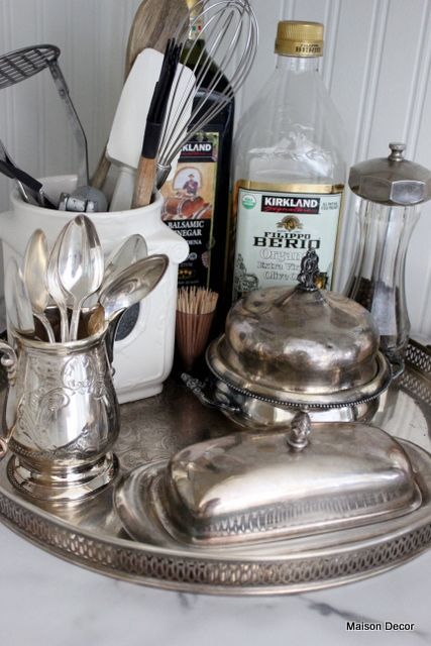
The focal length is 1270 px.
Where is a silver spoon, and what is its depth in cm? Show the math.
Position in the image: (80, 265)
Edge pixels: (74, 340), (83, 215)
Span in pixels = √((83 - 74)² + (340 - 215)²) = 125 px
Physical span ≈ 9.6 cm
Distance = focal length · physical span / span in pixels = 1270 · 9.6 / 125 = 97.5 cm
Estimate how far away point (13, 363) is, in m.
0.979
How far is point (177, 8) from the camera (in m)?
1.105
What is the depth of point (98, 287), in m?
0.985
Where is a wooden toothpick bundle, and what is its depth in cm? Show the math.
Position in the image: (194, 322)
Edge pixels: (187, 369), (198, 288)
Span in pixels = √((198 - 187)² + (369 - 288)²) = 82 px
Physical span ≈ 7.7 cm
Distance = focal length · physical span / span in pixels = 1270 · 7.7 / 82 = 119.3 cm
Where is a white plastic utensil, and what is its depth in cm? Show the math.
Position in the image: (137, 118)
Edge pixels: (109, 209), (162, 54)
Span in pixels = √((162 - 109)² + (209 - 54)²) = 164 px
Physical span ≈ 14.3 cm
Distance = focal length · physical span / span in pixels = 1270 · 14.3 / 164 = 110.7 cm
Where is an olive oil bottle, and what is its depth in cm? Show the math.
Position in the image: (288, 169)
Edge pixels: (276, 284), (304, 23)
Span in pixels = √((304 - 276)² + (284 - 23)²) = 262 px
Physical span ≈ 24.9 cm
Distance = focal length · physical span / span in pixels = 1270 · 24.9 / 262 = 120.7 cm
